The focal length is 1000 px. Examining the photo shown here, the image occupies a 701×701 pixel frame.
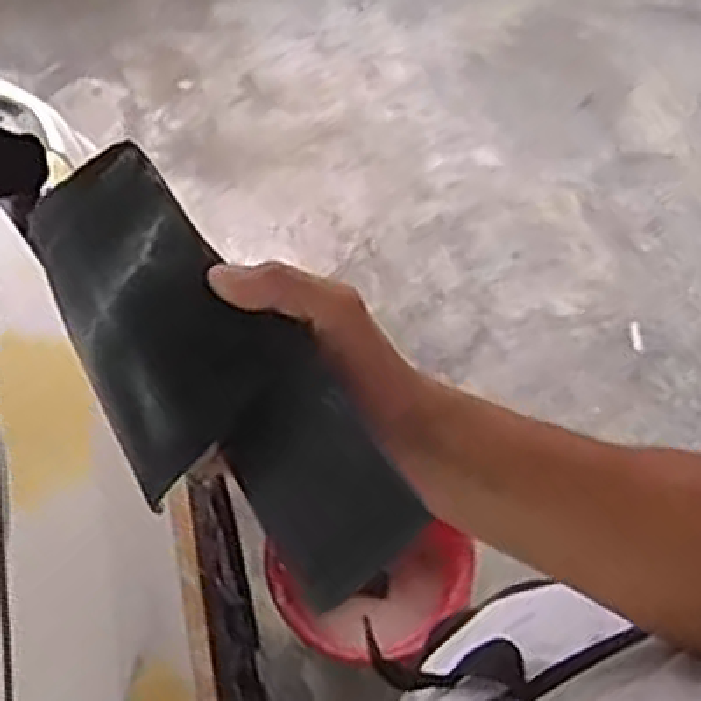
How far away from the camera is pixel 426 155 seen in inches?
69.68

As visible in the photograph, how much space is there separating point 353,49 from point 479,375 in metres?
0.647

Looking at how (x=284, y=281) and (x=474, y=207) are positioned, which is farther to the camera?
(x=474, y=207)

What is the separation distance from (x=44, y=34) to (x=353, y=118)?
23.67 inches

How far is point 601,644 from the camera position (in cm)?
51.3

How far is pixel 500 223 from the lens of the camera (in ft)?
5.705

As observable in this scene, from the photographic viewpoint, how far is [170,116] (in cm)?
182.5

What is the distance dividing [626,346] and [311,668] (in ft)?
2.370

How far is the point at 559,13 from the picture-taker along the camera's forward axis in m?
1.870

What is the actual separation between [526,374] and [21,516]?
114.0 cm

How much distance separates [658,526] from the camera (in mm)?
446

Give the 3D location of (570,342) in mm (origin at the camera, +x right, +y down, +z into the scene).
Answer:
(365, -13, 1669)

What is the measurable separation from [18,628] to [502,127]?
1.478 meters

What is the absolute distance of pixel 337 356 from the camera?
440mm

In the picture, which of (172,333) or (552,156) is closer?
(172,333)

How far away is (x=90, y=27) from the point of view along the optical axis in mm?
1820

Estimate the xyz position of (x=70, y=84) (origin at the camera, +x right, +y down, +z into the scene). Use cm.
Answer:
(-51.2, -48.7, 182.9)

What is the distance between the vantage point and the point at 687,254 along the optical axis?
171.4cm

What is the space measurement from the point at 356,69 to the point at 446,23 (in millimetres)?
199

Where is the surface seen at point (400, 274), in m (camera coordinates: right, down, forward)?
(0.087, -0.133, 1.757)

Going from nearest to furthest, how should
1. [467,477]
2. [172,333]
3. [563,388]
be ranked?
1. [172,333]
2. [467,477]
3. [563,388]

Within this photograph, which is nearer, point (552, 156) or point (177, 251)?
point (177, 251)

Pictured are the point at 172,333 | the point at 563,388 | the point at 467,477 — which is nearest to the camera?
the point at 172,333
